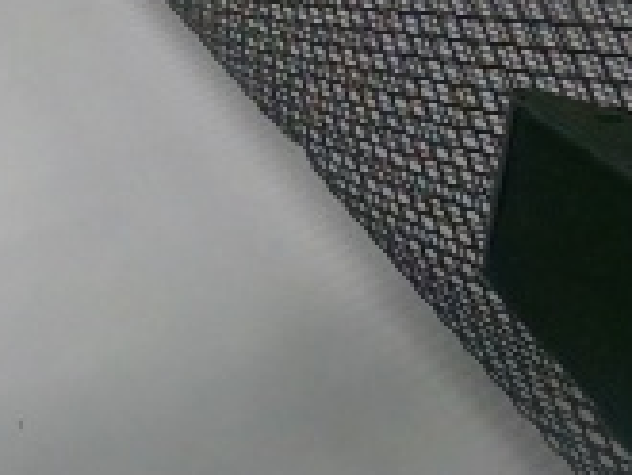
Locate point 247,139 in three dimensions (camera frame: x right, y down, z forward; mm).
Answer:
(-16, -23, 194)

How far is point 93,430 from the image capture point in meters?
0.14

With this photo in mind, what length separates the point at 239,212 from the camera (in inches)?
7.09

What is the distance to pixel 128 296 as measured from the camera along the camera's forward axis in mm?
162

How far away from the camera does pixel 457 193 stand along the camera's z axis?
19.4 centimetres

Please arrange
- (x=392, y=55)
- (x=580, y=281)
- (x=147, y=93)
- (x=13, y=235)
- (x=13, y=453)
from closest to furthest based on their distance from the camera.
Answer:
(x=580, y=281), (x=13, y=453), (x=13, y=235), (x=147, y=93), (x=392, y=55)

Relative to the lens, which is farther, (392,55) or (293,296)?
(392,55)

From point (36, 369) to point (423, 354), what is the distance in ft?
0.24

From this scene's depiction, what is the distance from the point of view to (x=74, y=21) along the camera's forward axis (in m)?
0.21

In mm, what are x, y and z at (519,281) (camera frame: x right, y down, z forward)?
(24, 5, 109)

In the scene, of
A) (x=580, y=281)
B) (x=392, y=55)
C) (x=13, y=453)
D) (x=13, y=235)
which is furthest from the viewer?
(x=392, y=55)

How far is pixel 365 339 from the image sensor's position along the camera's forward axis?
16.8 cm

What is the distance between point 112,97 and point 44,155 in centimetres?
2.5

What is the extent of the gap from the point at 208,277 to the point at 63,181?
0.129 feet

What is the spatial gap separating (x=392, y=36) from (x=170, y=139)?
2.79 inches

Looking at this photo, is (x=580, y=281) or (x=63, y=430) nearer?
(x=580, y=281)

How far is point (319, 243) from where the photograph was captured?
18.0cm

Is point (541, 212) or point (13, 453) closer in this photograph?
point (541, 212)

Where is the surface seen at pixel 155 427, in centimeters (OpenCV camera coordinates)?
(-2.9, 3.3, 14.7)

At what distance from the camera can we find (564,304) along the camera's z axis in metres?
0.10

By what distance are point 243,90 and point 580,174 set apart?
0.390ft

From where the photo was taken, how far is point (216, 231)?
0.18 m
